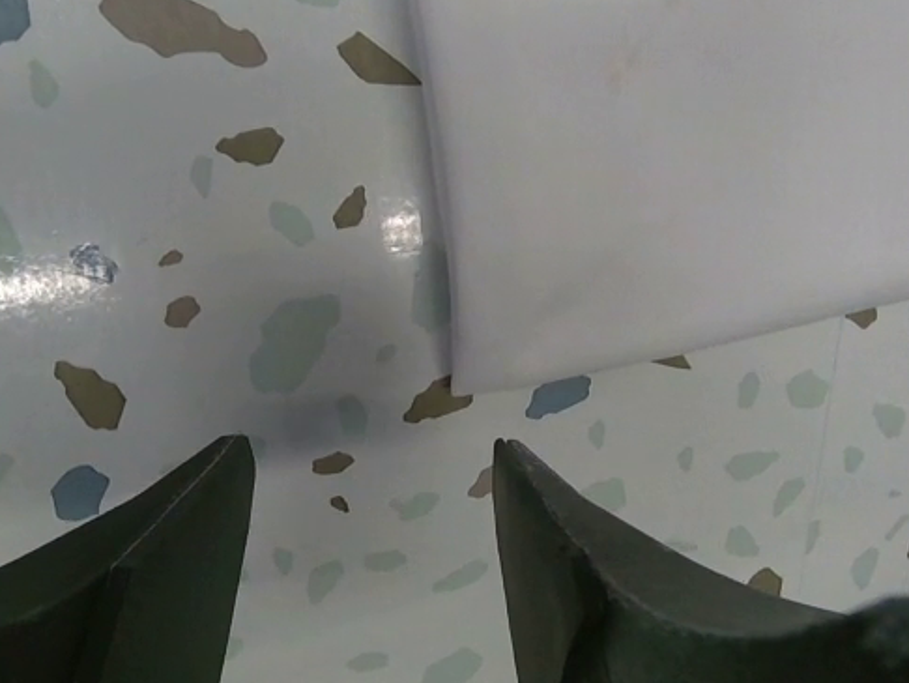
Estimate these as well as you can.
fingertip advance needed to reach the white cloth seen at <711, 92> - 3.0in
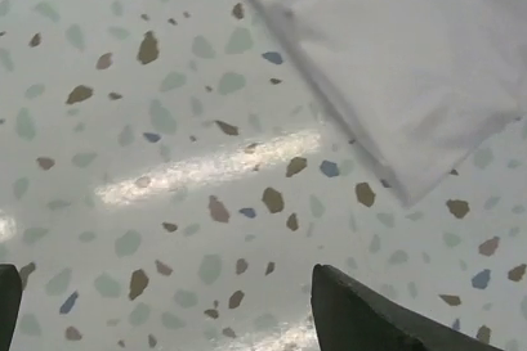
fingertip advance needed to reach the white cloth seen at <436, 26> - 11.0in
